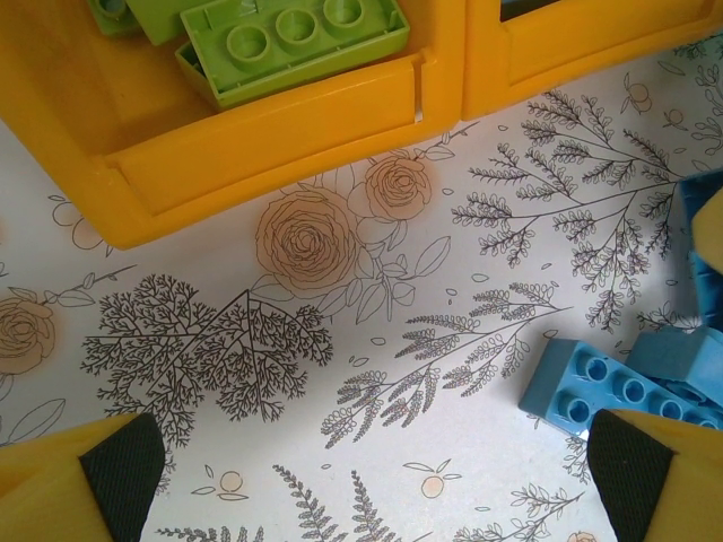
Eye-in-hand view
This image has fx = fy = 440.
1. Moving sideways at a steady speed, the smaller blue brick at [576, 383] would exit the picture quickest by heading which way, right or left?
right
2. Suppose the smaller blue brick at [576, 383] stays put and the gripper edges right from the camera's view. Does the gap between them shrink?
yes
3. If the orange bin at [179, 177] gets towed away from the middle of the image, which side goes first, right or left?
left
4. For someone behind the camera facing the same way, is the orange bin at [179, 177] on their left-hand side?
yes
